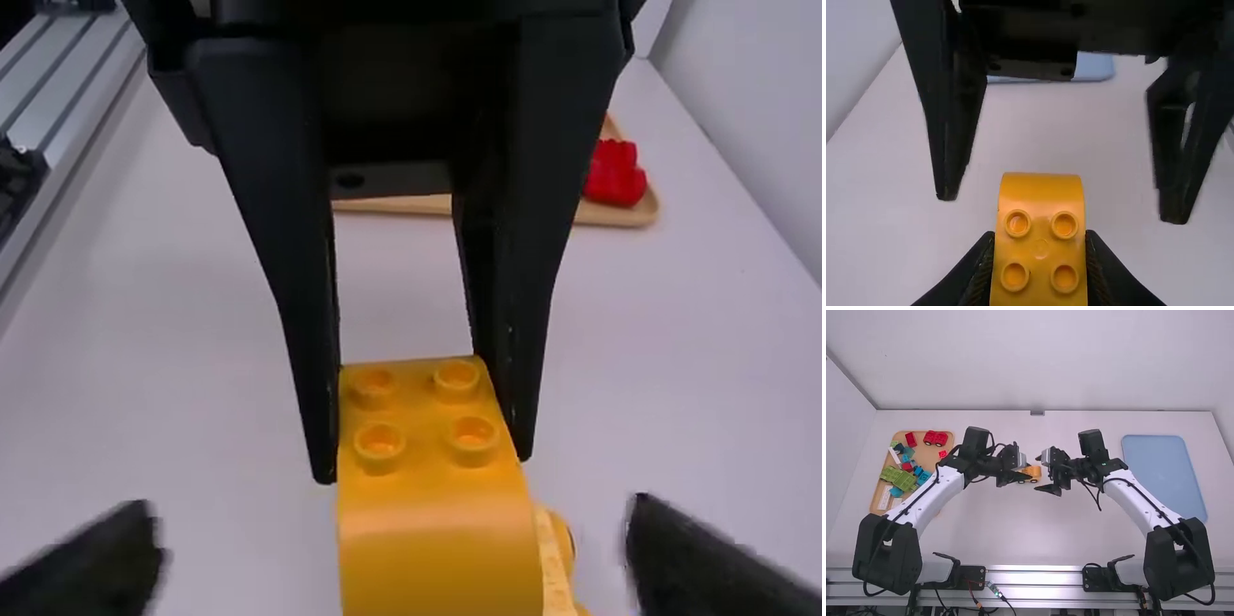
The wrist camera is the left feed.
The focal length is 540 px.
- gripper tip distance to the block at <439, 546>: 1.4 cm
